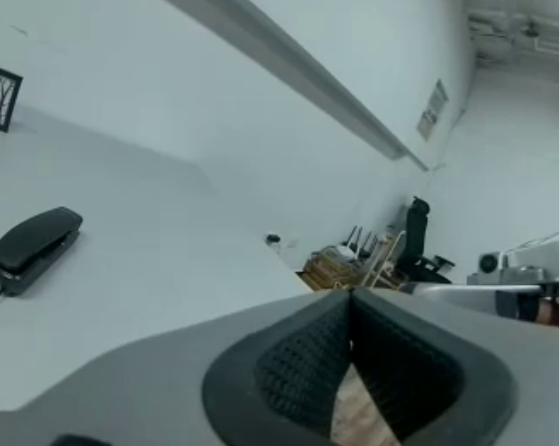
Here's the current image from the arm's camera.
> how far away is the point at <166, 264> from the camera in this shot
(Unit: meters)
0.502
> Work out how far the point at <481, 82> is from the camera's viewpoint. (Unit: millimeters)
2026
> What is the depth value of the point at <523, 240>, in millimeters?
1736
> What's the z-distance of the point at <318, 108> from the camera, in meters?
1.362
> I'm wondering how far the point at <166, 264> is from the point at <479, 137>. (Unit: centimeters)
292.1
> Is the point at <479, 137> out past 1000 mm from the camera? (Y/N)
Y
